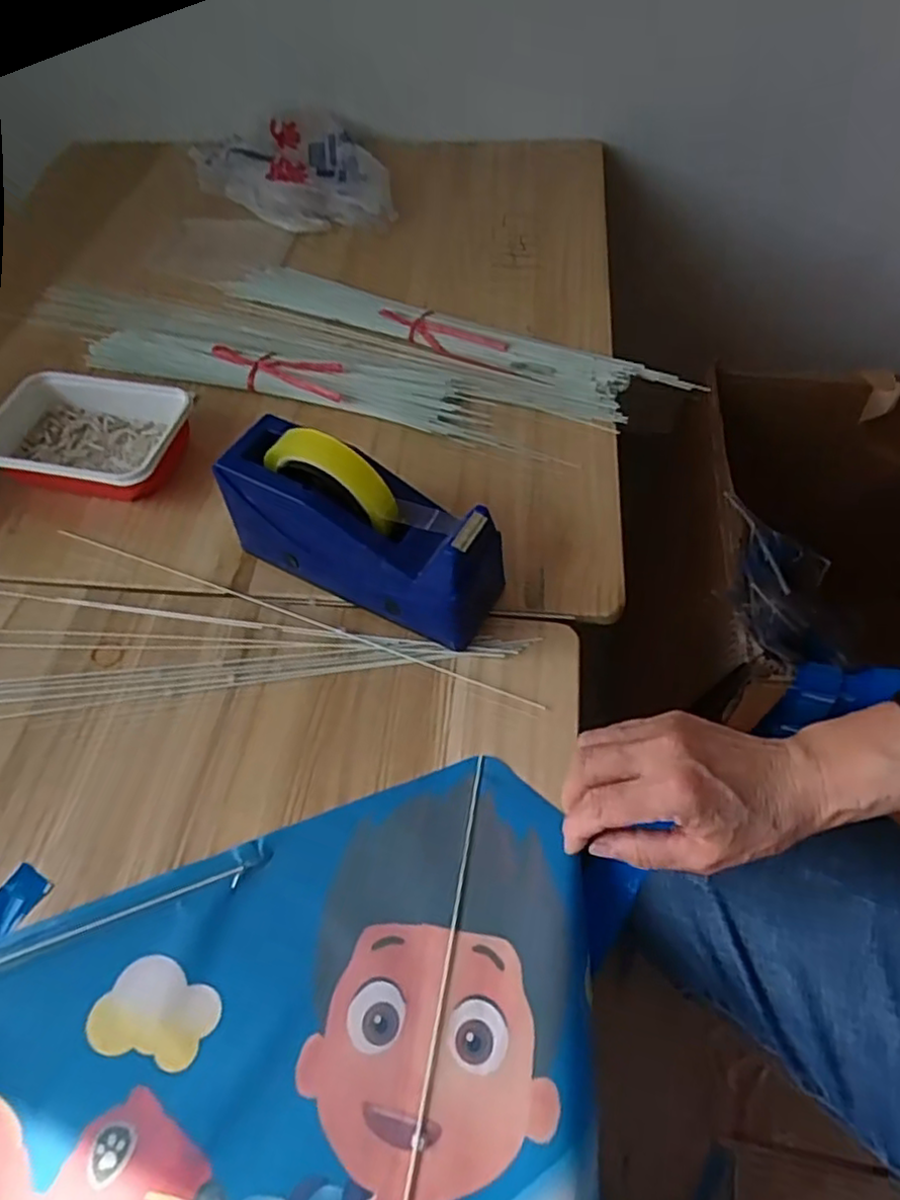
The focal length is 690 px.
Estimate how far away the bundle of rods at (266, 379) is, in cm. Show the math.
Edge pixels: (92, 343), (475, 417)
Actual size ≈ 37.7 cm
Size in pixels = √((475 − 92)² + (417 − 343)²) = 390 px
Depth = focal length × actual size / size in pixels = 690 × 37.7 / 390 = 66.7 cm
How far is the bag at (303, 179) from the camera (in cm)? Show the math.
Edge pixels: (200, 184), (380, 162)
Actual size ≈ 23.2 cm
Size in pixels = √((380 − 200)² + (184 − 162)²) = 181 px
Depth = focal length × actual size / size in pixels = 690 × 23.2 / 181 = 88.4 cm
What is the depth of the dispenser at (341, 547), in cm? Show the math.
Edge pixels: (215, 461), (502, 594)
Actual size ≈ 22.5 cm
Size in pixels = √((502 − 215)² + (594 − 461)²) = 316 px
Depth = focal length × actual size / size in pixels = 690 × 22.5 / 316 = 49.1 cm
